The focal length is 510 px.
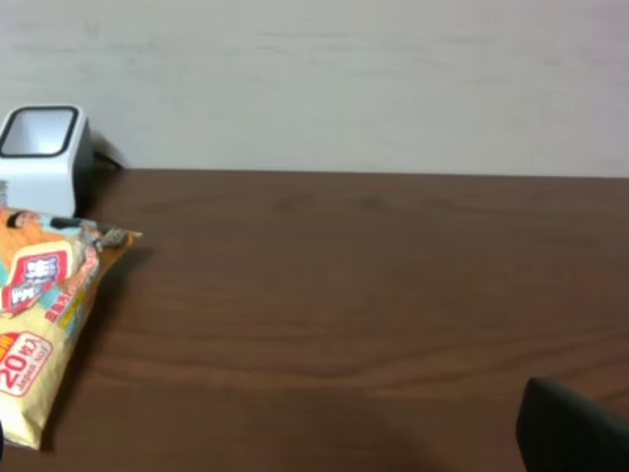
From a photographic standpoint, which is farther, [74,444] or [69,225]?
[69,225]

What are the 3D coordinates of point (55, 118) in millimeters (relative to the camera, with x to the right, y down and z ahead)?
(-268, -122, 500)

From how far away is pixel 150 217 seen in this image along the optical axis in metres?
0.50

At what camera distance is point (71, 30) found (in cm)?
52.3

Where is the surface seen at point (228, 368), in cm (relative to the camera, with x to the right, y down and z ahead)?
(-5.7, 8.7, 32.9)

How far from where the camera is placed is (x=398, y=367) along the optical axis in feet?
1.12

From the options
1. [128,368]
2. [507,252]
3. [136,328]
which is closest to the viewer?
[128,368]

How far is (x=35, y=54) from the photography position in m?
0.53

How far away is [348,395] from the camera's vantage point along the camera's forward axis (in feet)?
1.04

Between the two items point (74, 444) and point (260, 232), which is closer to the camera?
point (74, 444)

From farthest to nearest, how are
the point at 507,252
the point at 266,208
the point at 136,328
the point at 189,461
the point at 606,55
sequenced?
the point at 606,55 > the point at 266,208 > the point at 507,252 > the point at 136,328 > the point at 189,461

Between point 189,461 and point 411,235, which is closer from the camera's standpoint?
point 189,461

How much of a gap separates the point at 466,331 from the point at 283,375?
0.14m

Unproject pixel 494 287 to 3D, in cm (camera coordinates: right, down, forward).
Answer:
(14.2, 4.1, 42.8)

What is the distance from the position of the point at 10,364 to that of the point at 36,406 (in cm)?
2.8

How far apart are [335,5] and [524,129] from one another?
0.25 m

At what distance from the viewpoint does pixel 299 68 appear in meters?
0.56

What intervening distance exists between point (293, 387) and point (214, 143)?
1.173 feet

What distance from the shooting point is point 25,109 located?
1.663 ft

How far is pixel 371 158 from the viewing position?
2.012ft

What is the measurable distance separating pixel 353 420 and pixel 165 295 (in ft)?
0.58

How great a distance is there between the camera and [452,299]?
40.9 cm

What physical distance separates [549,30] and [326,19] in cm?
22.7
